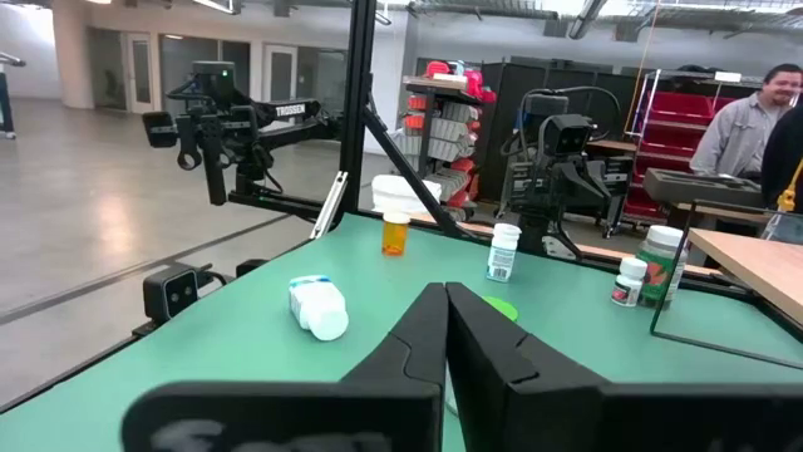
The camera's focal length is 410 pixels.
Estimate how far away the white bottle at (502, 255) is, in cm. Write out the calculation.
True size ~ 8.8 cm
Edge pixels: (497, 281), (508, 225)
Size in pixels = sqrt((508 - 497)**2 + (281 - 225)**2) = 57 px
Distance = focal length * true size / size in pixels = 410 * 8.8 / 57 = 63.3 cm
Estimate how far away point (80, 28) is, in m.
4.911
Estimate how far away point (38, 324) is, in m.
1.791
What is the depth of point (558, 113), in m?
0.606
